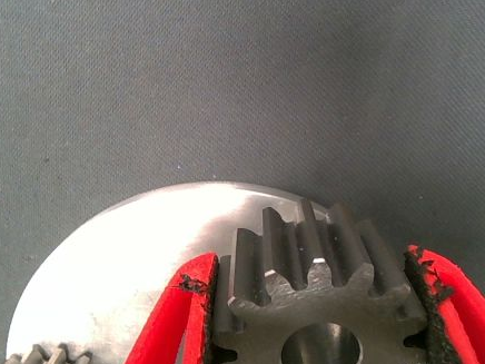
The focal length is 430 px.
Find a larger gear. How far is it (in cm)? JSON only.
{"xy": [319, 310], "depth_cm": 7.6}
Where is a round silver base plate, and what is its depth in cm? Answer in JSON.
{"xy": [89, 298], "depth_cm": 13.7}
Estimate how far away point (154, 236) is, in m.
0.134
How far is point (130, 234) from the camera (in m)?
0.133
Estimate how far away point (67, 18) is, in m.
0.122
